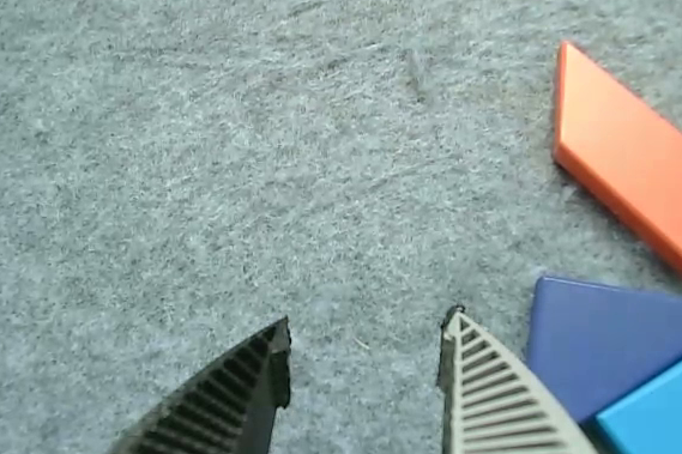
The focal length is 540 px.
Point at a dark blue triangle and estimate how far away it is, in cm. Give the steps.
Pixel: (601, 339)
Opposite edges: (605, 406), (622, 289)
Size in pixels = √((622 - 605)² + (406 - 289)²) = 118 px
Real size ≈ 2.9 cm
Distance = focal length · real size / size in pixels = 540 · 2.9 / 118 = 13.3 cm
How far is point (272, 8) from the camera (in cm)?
19.5
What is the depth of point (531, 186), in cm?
15.7
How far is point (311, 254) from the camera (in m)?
0.17
